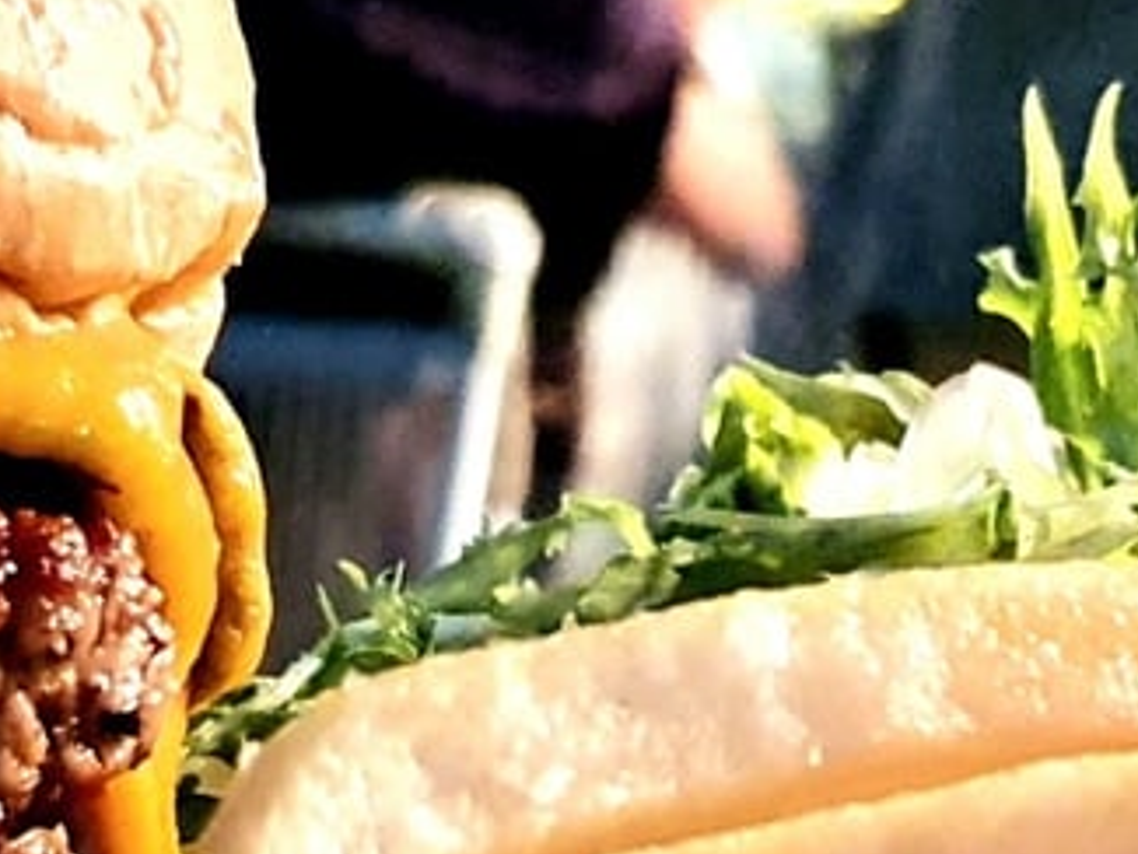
Tell me the distance between the camera and the metal chair back at (383, 379). (Unit: m) Round it.
2.4m.
